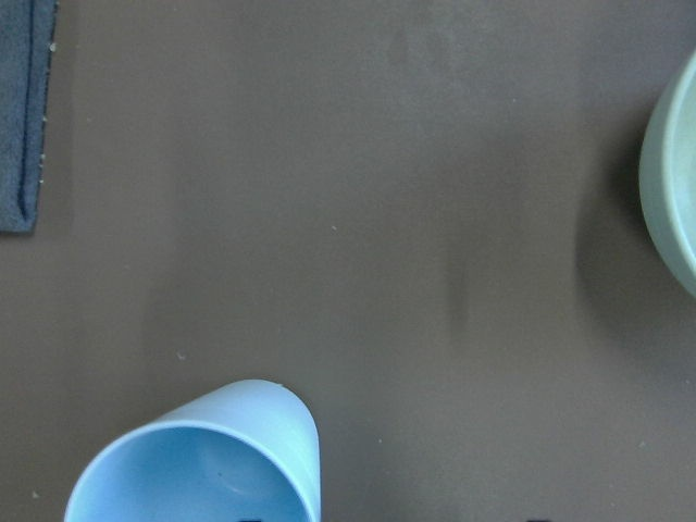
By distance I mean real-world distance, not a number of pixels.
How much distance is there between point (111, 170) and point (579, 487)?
0.842 feet

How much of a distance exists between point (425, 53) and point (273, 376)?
0.161m

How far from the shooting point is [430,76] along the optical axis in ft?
0.731

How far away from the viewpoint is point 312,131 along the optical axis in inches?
8.91

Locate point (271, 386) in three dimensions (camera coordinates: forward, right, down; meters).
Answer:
(0.223, -0.035, 0.057)

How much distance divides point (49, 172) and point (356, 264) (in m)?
0.149

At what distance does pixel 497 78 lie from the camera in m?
0.221

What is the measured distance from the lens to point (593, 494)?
224mm

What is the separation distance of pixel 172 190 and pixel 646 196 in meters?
0.195

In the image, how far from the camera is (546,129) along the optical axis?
22.1 cm

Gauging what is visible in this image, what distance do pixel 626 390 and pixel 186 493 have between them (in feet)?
0.637

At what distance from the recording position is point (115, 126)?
23.1cm

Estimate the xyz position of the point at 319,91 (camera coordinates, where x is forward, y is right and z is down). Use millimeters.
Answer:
(226, -14, -75)

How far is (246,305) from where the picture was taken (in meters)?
0.230

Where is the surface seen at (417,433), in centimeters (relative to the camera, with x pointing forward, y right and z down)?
(22.8, 3.1, 7.9)

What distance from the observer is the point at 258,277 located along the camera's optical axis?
23.0 centimetres

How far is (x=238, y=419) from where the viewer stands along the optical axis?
6.40 inches

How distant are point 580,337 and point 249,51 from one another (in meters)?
0.195
